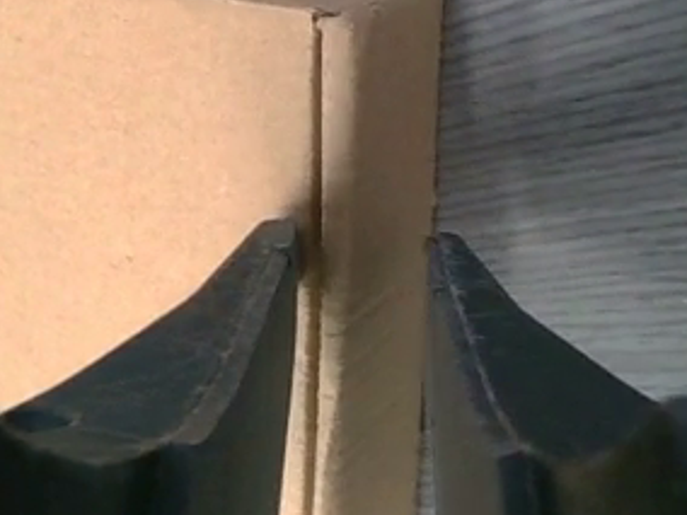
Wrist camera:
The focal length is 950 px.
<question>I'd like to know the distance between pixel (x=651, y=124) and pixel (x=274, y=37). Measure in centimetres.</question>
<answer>5.8 cm.</answer>
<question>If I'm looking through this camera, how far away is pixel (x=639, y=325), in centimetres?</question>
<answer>15.4 cm.</answer>
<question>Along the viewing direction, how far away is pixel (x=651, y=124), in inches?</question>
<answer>5.5 in.</answer>
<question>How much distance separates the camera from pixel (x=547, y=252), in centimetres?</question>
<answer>15.9 cm.</answer>
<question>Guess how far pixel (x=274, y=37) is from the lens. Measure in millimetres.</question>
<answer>137 mm.</answer>
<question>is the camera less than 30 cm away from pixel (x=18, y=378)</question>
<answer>Yes.</answer>
